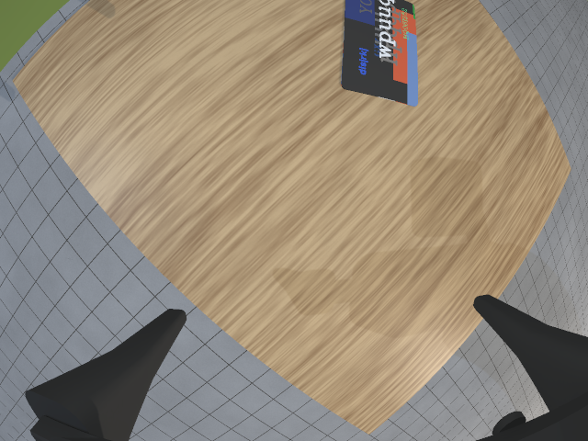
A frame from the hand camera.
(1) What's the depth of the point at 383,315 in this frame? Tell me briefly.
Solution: Around 7.1 inches.
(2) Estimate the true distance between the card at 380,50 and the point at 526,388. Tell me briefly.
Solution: Roughly 15.4 inches in a straight line.
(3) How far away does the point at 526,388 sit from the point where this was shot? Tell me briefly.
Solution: 9.5 inches.
